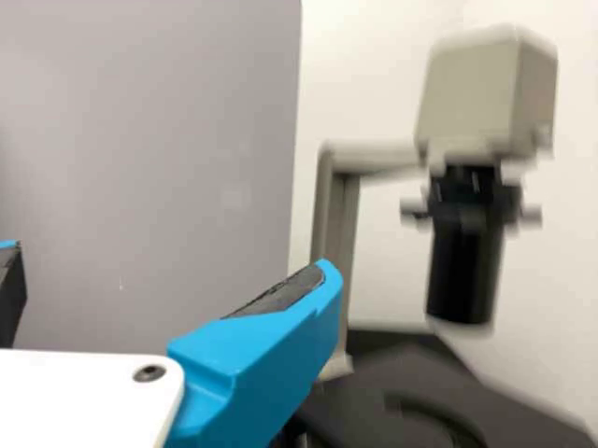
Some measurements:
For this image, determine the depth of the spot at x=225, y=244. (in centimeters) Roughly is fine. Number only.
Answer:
35
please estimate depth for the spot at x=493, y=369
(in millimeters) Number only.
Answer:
748
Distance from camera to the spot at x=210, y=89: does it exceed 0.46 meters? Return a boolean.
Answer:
false
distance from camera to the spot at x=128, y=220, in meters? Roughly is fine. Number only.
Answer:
0.34
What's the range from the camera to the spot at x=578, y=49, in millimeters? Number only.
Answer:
614
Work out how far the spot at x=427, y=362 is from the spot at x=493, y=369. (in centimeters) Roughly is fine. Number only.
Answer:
50
